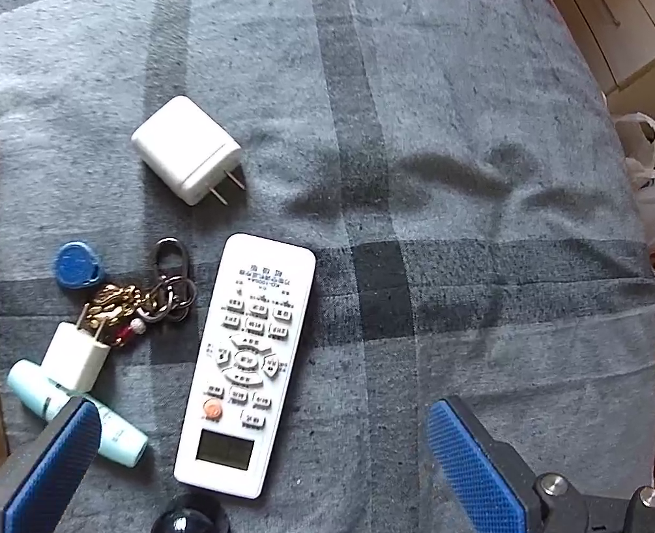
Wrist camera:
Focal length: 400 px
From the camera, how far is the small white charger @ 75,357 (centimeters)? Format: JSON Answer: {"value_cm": 17.0}
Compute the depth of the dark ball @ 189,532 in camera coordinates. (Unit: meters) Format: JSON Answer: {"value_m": 0.151}
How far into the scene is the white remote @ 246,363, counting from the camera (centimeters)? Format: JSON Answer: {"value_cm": 19.1}
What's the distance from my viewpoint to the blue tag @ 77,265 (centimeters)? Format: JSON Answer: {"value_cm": 19.1}
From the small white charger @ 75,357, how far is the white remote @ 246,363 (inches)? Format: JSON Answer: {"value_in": 3.5}
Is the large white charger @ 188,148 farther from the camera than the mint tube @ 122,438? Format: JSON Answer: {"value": true}
